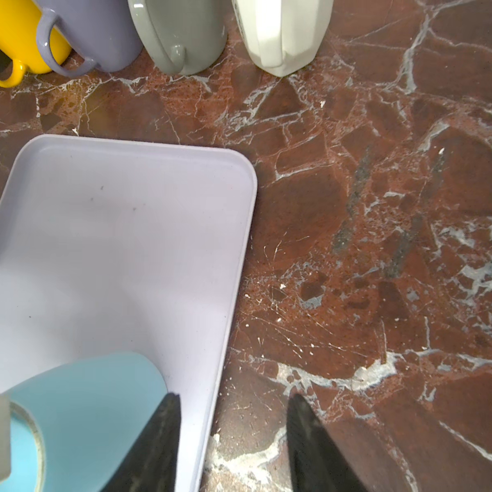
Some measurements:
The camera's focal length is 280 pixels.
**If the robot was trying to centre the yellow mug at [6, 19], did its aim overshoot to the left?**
no

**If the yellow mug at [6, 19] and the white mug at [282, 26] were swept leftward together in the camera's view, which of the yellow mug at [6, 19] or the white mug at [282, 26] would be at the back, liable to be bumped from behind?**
the white mug

